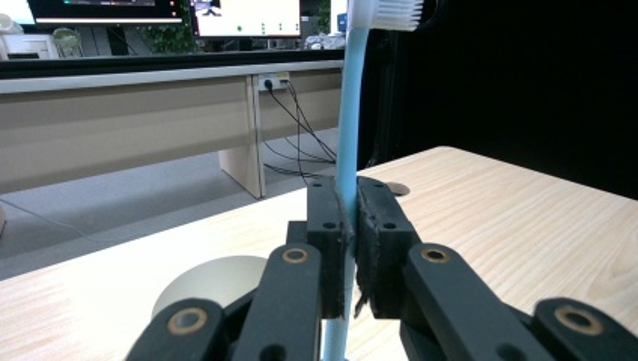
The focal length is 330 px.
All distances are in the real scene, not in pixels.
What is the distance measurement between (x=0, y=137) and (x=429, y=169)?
4.668 feet

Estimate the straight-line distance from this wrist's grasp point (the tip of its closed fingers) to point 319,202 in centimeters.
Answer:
2.1

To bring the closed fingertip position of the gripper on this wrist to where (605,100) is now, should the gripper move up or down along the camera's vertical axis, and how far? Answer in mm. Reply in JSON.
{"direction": "up", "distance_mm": 238}

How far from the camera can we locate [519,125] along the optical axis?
112.2 cm

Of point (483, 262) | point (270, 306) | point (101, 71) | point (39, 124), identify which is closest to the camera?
point (270, 306)

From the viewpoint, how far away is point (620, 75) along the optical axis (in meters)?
0.891

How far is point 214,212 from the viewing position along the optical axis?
5.639ft

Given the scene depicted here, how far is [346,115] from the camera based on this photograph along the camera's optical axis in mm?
94

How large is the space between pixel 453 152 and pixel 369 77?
2.916ft

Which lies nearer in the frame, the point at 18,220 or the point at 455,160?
the point at 455,160

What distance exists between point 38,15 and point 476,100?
1888mm

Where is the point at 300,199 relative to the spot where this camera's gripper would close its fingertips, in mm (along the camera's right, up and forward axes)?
(-37, -19, 359)

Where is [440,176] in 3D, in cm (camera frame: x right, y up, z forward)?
(20.2, 0.7, 54.4)

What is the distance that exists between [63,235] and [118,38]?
3.343 ft

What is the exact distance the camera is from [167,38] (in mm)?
3522

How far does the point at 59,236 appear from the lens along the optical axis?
1.531 m

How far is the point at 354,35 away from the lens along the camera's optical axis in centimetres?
9.0

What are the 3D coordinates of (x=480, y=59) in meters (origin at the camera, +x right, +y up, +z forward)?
(0.583, 0.437, 1.170)

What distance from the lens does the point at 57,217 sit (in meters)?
1.690

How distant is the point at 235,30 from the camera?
173.6 cm

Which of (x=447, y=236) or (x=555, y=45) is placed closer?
(x=447, y=236)

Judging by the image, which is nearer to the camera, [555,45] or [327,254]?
[327,254]

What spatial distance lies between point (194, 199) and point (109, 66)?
1.111 m

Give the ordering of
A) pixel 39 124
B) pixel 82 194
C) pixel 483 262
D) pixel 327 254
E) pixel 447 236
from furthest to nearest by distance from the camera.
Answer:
pixel 82 194, pixel 39 124, pixel 447 236, pixel 483 262, pixel 327 254

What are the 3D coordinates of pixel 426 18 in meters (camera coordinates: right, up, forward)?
(0.413, 0.623, 1.249)

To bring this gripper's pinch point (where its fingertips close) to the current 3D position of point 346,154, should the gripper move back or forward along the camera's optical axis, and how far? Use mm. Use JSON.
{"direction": "back", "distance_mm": 18}

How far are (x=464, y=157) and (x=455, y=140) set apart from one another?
0.765 metres
